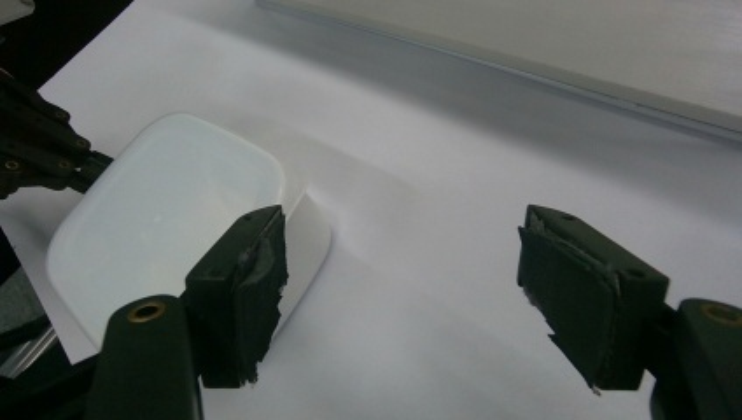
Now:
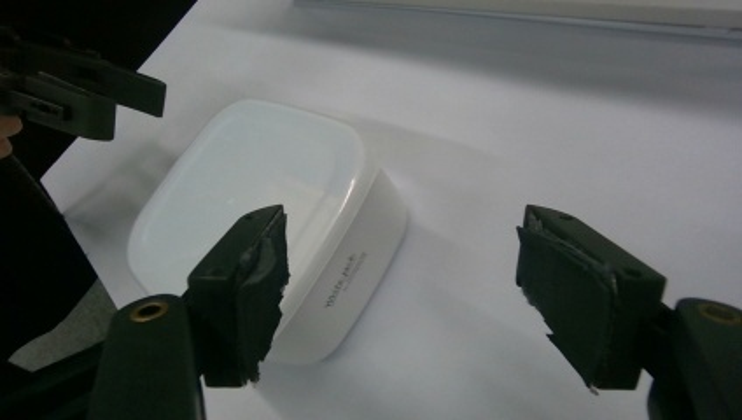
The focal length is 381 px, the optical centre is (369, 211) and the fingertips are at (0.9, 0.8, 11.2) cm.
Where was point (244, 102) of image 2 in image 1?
[176, 116]
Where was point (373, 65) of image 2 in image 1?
[322, 81]
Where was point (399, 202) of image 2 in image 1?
[323, 221]
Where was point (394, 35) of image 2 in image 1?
[347, 54]
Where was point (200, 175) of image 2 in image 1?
[127, 191]
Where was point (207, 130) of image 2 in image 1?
[138, 144]
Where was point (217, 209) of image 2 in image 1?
[146, 224]
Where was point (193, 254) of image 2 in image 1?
[116, 266]
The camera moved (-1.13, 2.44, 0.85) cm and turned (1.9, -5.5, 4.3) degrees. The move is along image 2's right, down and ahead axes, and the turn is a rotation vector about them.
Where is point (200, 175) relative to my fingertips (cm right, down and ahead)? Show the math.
In image 1: (127, 191)
Lens distortion: small
Without the rotation = (127, 191) rotated by (-1.9, 5.5, -4.3) degrees = (175, 220)
Shift in y = 220 - 175 = 45 px
Pixels from centre = 220 - 211 = 9 px
Depth = (focal length * move down - pixels from centre * move ahead) / shift = (381 * 2.44 - 9 * 0.85) / 45 = (929.64 - 7.65) / 45 = 921.99 / 45 = 20.5 cm
Right of the camera = (x - centre x) * depth / focal length = (200 - 369) * 20.5 / 381 = -9.1 cm
Down from the camera = (y - centre y) * depth / focal length = (175 - 211) * 20.5 / 381 = -1.9 cm
Offset = (right, down, depth) - fingertips = (-9.1, -1.9, 20.5) - (0.9, 0.8, 11.2) = (-10.0, -2.7, 9.3) cm
Between the fingers? no
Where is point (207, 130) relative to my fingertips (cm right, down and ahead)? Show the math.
In image 1: (138, 144)
Lens distortion: small
Without the rotation = (138, 144) rotated by (-1.9, 5.5, -4.3) degrees = (183, 175)
Shift in y = 175 - 130 = 45 px
Pixels from centre = 175 - 211 = -36 px
Depth = (focal length * move down - pixels from centre * move ahead) / shift = (381 * 2.44 - (-36) * 0.85) / 45 = (929.64 - (-30.6)) / 45 = 960.24 / 45 = 21.3 cm
Right of the camera = (x - centre x) * depth / focal length = (207 - 369) * 21.3 / 381 = -9.1 cm
Down from the camera = (y - centre y) * depth / focal length = (130 - 211) * 21.3 / 381 = -4.5 cm
Offset = (right, down, depth) - fingertips = (-9.1, -4.5, 21.3) - (0.9, 0.8, 11.2) = (-10.0, -5.3, 10.1) cm
Between the fingers? no
